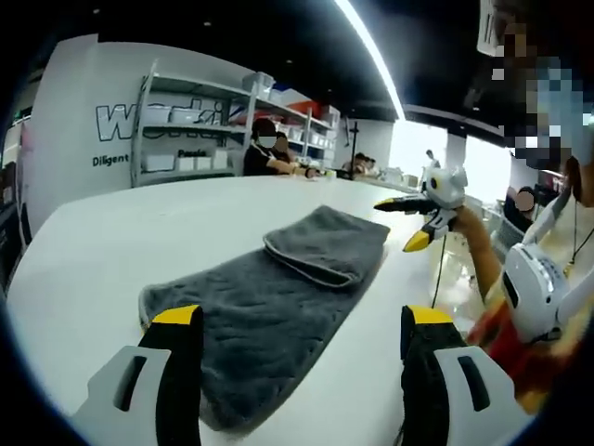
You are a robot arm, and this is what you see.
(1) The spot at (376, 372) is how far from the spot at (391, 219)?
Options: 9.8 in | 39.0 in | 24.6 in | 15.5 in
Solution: 24.6 in
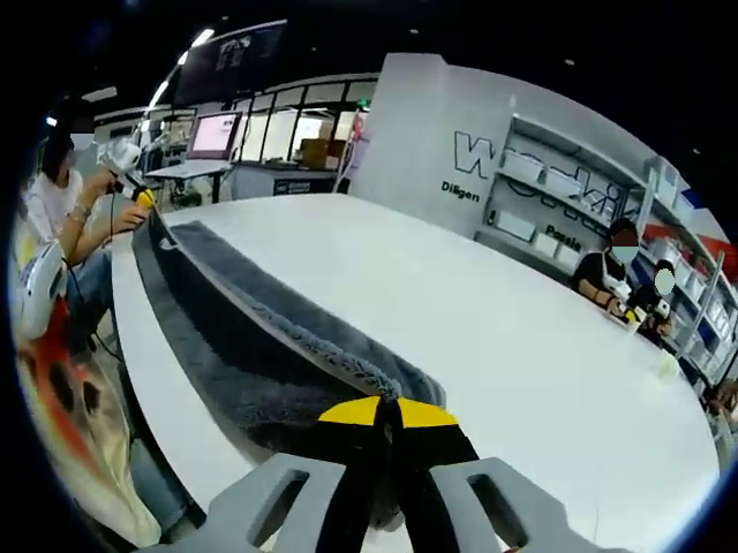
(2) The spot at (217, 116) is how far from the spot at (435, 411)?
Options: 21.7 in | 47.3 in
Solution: 47.3 in
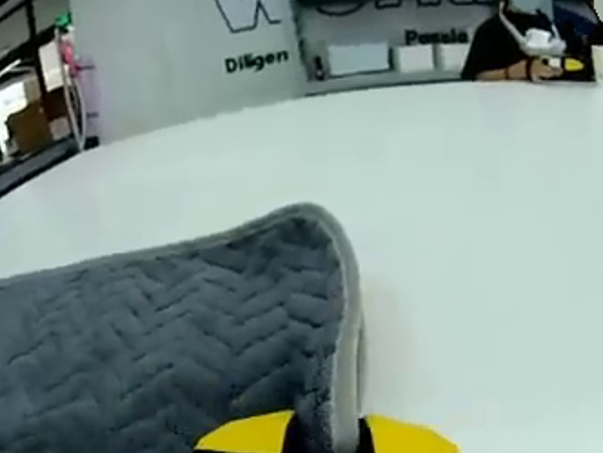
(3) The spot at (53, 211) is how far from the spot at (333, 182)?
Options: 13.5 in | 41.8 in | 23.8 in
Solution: 13.5 in
